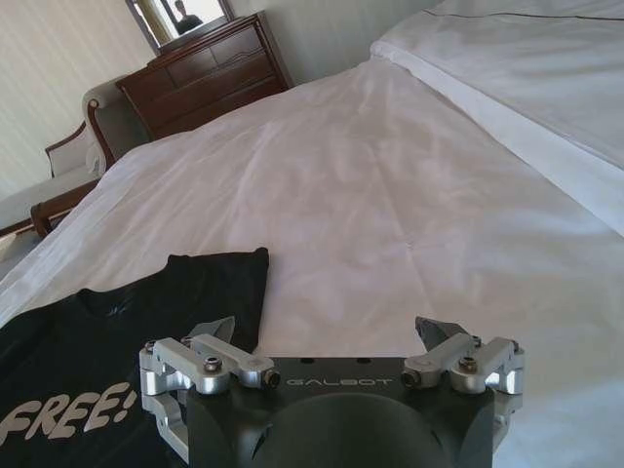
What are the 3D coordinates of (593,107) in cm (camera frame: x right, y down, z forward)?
(29.0, -13.2, 38.3)

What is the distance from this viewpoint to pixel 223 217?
2.156ft

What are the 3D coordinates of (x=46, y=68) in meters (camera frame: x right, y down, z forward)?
(-2.188, -1.419, 3.164)

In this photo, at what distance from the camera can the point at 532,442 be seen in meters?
0.229

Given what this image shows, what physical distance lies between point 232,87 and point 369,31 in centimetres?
119.5

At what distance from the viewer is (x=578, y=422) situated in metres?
0.227

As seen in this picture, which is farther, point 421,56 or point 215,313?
point 421,56

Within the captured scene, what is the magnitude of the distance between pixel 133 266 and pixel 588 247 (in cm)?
62.7

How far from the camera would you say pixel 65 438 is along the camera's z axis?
385 millimetres

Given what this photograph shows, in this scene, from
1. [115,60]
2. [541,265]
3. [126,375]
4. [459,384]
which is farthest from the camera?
[115,60]

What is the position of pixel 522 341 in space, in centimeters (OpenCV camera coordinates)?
(16.2, 7.8, 28.5)

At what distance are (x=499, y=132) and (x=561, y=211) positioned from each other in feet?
0.571

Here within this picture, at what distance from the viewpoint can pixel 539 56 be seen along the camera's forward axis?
50.5cm

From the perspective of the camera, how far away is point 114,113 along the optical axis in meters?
2.837

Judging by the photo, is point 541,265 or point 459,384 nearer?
point 459,384

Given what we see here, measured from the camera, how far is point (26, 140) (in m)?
3.496

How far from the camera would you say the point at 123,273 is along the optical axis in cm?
64.0

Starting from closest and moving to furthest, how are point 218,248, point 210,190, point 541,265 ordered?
point 541,265 → point 218,248 → point 210,190

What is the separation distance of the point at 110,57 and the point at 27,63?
704 mm

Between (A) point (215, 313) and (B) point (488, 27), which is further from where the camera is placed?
(B) point (488, 27)

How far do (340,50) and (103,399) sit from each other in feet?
10.558

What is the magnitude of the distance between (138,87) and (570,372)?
314.8cm

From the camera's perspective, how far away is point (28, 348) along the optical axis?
52.2cm
